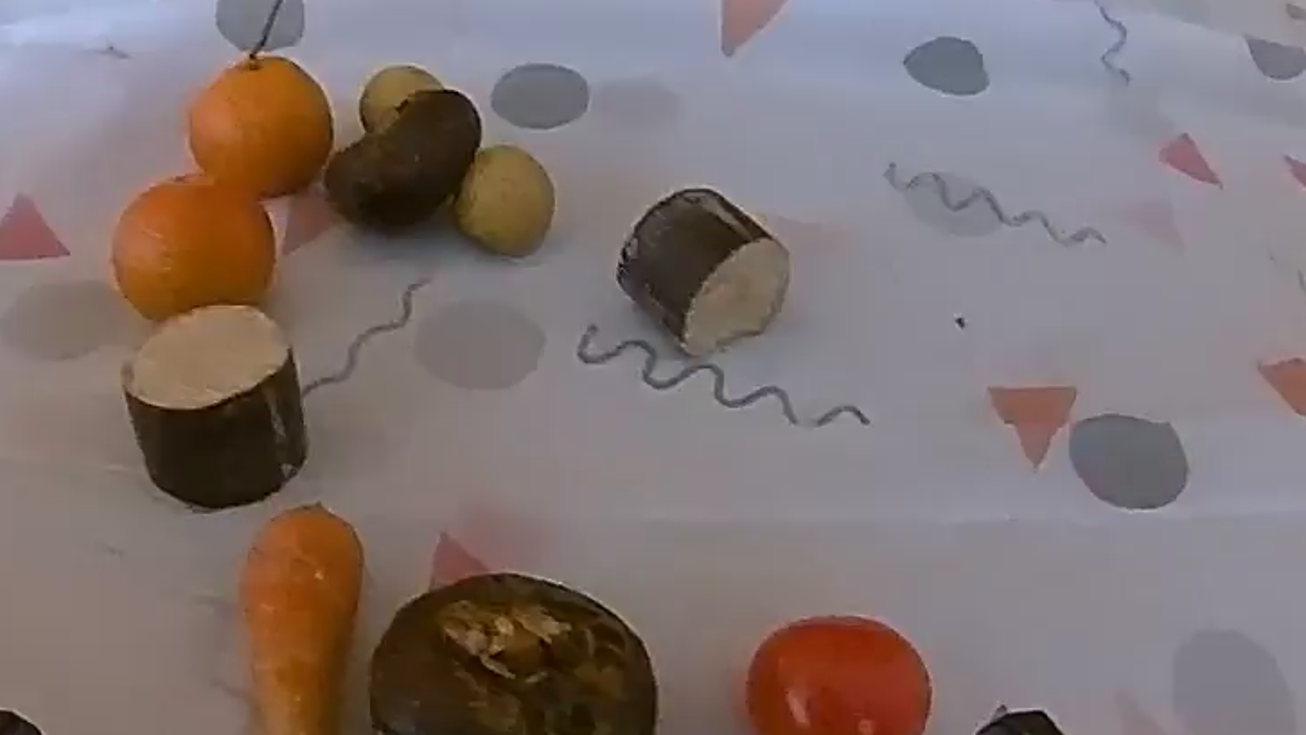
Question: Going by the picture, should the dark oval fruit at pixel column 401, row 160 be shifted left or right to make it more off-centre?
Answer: left

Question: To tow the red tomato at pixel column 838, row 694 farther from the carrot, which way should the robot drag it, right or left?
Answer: right

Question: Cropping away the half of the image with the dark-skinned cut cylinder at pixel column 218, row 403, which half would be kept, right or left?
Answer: right

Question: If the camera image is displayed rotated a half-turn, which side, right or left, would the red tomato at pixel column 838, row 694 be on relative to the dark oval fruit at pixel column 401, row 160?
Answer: left

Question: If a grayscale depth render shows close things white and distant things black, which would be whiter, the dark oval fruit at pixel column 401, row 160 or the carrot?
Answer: the carrot

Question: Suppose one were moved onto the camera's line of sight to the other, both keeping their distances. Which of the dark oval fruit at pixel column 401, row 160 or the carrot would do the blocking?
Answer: the carrot

